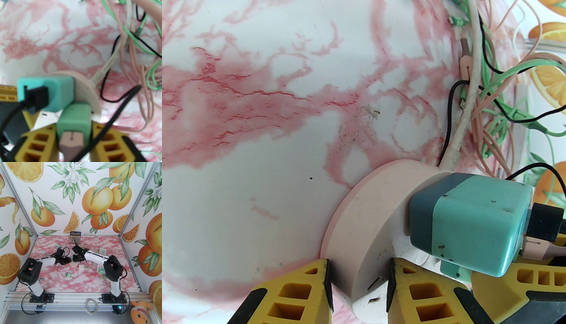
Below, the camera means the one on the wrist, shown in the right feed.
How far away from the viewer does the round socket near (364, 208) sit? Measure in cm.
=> That's 8.7cm.
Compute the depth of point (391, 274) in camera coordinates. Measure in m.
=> 0.078m or so.
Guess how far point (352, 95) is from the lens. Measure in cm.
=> That's 9.3cm.
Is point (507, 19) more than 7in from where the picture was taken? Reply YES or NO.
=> YES
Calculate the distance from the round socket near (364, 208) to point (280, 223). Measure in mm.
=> About 36mm, straight-line.
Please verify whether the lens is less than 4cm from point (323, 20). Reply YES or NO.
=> NO
